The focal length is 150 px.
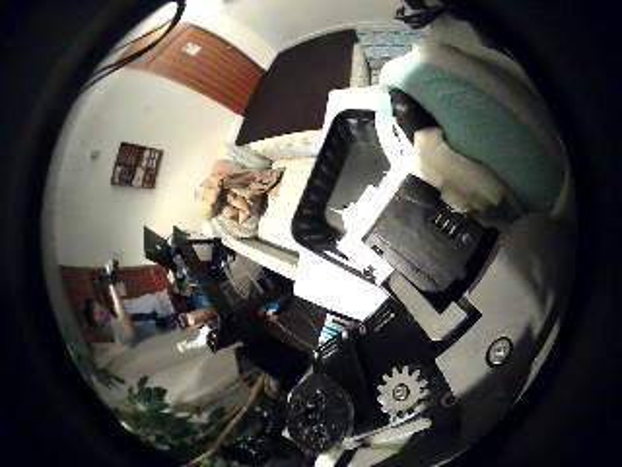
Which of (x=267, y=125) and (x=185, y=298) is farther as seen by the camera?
(x=267, y=125)

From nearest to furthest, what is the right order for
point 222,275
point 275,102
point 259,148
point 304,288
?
point 304,288 → point 259,148 → point 222,275 → point 275,102

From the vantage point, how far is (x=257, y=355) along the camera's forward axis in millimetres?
1086

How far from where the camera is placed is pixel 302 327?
1.240 metres

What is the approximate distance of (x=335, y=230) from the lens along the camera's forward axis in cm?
43.2

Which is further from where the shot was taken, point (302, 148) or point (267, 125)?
point (267, 125)

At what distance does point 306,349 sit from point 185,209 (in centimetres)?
241.3

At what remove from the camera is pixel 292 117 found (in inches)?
59.08

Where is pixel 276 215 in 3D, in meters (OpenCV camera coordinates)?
(-0.216, -0.099, 0.967)

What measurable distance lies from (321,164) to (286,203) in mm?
617

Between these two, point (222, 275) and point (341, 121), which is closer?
point (341, 121)

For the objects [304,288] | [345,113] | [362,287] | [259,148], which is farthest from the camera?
[259,148]

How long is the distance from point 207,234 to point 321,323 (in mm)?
1146

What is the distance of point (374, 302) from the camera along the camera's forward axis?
0.370 m

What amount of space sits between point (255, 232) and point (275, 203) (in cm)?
26.9

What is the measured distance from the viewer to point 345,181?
0.420m

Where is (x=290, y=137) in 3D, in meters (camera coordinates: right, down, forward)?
(-0.108, -0.536, 0.756)

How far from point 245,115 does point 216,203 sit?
7.576 ft

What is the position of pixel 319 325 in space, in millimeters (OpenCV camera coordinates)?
(93, 846, 1142)

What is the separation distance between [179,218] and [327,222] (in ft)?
7.605

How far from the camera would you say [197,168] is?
1724 millimetres

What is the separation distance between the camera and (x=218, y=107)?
1614 mm

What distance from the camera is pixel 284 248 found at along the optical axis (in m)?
0.940
